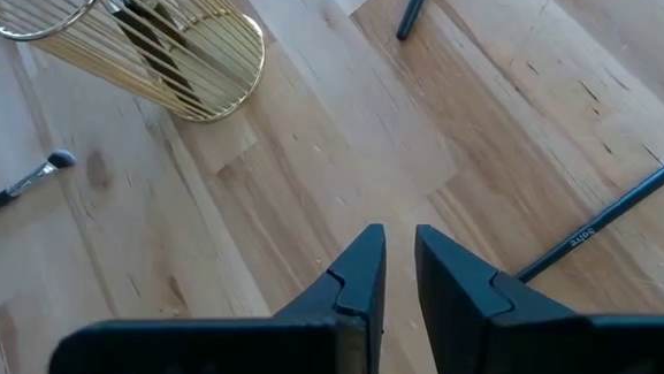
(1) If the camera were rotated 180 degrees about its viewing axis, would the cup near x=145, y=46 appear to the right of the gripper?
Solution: yes
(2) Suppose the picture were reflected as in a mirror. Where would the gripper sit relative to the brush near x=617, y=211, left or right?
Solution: right
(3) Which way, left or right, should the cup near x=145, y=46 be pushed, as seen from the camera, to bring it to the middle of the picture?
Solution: right
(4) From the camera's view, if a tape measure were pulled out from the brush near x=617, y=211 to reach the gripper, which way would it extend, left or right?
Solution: left
